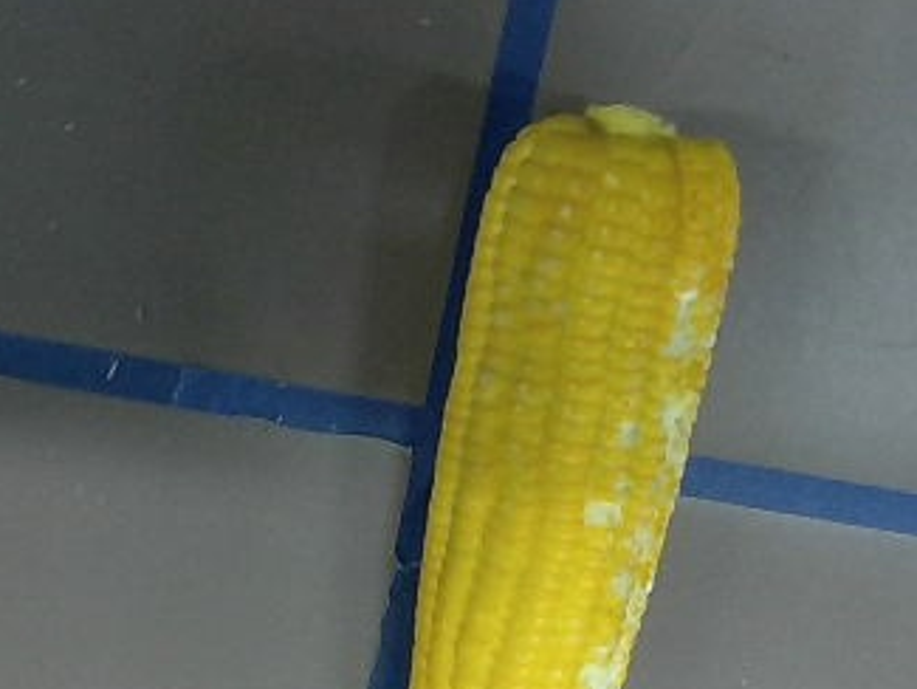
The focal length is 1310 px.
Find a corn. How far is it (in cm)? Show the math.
Pixel: (610, 216)
Endpoints: (429, 507), (659, 553)
Span in the image = √((659 − 429)² + (553 − 507)²) = 235 px
True span ≈ 4.6 cm
Depth = focal length × true span / span in the image = 1310 × 4.6 / 235 = 25.6 cm
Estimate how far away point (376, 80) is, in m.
0.276
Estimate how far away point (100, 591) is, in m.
0.295
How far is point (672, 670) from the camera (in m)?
0.303
